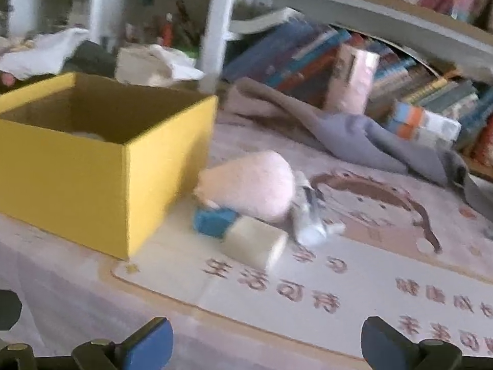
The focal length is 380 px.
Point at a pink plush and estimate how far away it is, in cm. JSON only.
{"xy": [256, 184], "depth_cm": 39.9}
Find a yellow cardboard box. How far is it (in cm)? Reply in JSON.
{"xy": [103, 195], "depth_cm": 31.3}
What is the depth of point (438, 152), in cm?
71.1
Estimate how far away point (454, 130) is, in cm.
71.7
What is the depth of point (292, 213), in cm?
43.1
